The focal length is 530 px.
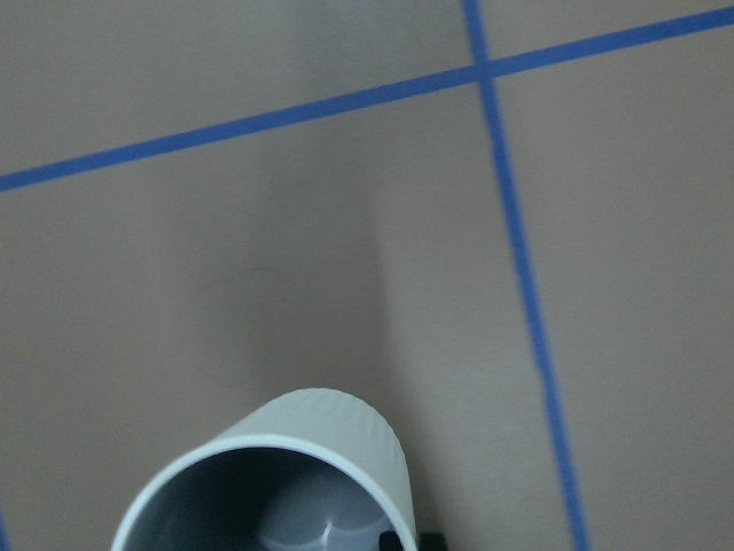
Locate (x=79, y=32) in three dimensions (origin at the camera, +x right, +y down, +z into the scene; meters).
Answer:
(-0.183, -0.153, 0.335)

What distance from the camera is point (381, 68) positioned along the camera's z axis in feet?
1.043

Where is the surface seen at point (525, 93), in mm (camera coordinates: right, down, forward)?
(92, -106, 311)

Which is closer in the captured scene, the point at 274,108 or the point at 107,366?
the point at 274,108

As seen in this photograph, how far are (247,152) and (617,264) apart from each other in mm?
235

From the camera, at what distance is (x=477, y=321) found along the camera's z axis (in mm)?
327

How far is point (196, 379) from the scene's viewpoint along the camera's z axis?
0.349m

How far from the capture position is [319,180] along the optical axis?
1.078ft

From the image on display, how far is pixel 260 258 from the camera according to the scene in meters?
0.337

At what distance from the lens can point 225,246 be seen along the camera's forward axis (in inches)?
13.34

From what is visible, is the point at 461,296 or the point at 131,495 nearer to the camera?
the point at 461,296

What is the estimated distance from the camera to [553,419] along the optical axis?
328 millimetres

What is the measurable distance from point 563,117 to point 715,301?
0.140 metres

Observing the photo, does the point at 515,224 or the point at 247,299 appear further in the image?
the point at 247,299

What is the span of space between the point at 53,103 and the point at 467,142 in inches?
10.45

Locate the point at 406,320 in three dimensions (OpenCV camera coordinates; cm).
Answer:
(2.4, 2.9, 33.1)

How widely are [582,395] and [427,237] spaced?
136mm

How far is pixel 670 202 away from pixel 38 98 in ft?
1.304

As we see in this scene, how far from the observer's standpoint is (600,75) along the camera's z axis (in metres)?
0.306

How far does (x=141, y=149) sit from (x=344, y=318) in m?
0.168

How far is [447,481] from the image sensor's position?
33.8 cm
